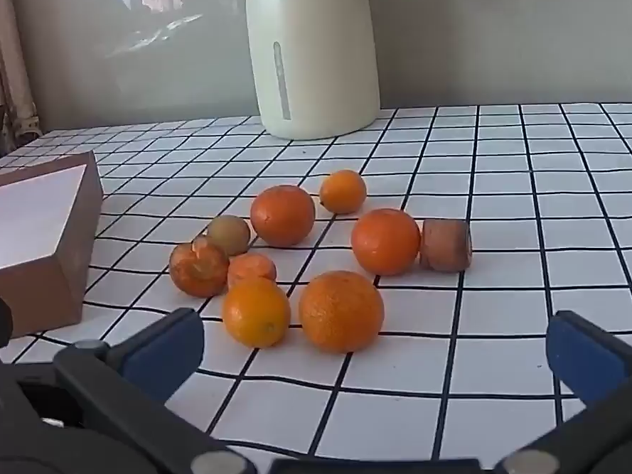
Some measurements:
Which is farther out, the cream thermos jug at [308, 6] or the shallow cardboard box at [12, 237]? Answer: The cream thermos jug is further away.
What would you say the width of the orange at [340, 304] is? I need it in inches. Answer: roughly 1.6 in
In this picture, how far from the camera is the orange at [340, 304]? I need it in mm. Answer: 234 mm.
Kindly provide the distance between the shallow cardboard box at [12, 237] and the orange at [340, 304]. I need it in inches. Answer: They're about 13.4 in apart.
